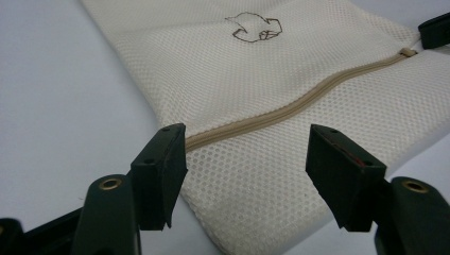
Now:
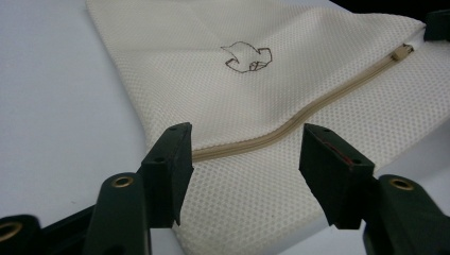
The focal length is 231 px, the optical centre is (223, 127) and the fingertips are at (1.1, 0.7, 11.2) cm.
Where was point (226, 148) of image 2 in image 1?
[245, 123]
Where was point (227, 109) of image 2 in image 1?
[240, 83]
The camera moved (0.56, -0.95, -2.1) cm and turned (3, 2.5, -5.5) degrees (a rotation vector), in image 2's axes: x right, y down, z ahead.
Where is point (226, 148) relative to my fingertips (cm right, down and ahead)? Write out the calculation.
Match in image 1: (245, 123)
Lens distortion: small
Corrected for the turn = (245, 123) rotated by (-3, -2.5, 5.5) degrees = (235, 137)
Parallax in y = 137 - 148 = -11 px
Pixels from centre = 137 - 127 = 10 px
Depth = (focal length · move down - pixels from centre · move ahead) / parallax = (231 · (-0.95) - 10 · (-2.1)) / (-11) = (-219.45 - (-21)) / (-11) = -198.45 / (-11) = 18.0 cm
Right of the camera = (x - centre x) · depth / focal length = (226 - 223) · 18.0 / 231 = 0.2 cm
Down from the camera = (y - centre y) · depth / focal length = (148 - 127) · 18.0 / 231 = 1.6 cm
Offset = (right, down, depth) - fingertips = (0.2, 1.6, 18.0) - (1.1, 0.7, 11.2) = (-0.9, 0.9, 6.8) cm
Between the fingers? no
